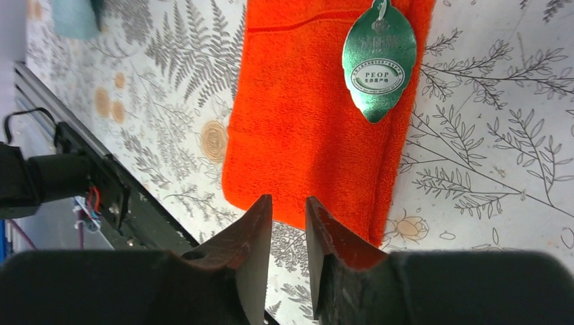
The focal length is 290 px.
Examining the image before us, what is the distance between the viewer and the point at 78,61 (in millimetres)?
406

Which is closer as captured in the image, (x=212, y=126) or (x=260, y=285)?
(x=260, y=285)

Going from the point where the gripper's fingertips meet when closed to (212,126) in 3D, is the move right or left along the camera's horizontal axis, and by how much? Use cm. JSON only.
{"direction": "left", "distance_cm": 7.3}

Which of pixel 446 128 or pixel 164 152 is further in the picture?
pixel 164 152

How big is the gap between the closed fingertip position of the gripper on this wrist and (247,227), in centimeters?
5.3

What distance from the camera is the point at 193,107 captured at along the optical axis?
0.288 meters

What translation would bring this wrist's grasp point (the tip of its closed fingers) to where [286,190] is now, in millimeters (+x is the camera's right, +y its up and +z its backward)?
(-1, -1, -66)

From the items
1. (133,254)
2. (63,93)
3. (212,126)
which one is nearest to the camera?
(133,254)

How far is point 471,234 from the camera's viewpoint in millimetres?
173

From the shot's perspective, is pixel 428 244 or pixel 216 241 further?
pixel 428 244

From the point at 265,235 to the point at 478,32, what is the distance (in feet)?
0.509

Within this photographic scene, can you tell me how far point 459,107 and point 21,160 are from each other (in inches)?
18.32

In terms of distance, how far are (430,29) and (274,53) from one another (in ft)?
0.332

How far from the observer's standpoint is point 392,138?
179mm

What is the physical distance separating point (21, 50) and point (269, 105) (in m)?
0.597

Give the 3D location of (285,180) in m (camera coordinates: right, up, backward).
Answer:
(-0.003, -0.010, -0.215)

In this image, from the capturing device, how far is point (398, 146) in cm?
17.9

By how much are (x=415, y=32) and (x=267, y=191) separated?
143mm

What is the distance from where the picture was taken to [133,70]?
0.337 m

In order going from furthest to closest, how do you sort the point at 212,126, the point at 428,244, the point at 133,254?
1. the point at 212,126
2. the point at 428,244
3. the point at 133,254

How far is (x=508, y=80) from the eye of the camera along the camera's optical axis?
15.3cm

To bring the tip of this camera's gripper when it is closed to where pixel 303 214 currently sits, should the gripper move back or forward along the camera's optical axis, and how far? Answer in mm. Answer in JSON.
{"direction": "forward", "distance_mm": 66}

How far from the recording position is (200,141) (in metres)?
0.291

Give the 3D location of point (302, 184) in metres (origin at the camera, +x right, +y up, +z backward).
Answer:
(0.009, -0.013, -0.206)

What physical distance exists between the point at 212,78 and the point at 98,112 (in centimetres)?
22.8

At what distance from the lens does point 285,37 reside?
0.670 ft

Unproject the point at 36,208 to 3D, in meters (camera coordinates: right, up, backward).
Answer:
(-0.310, -0.051, -0.355)
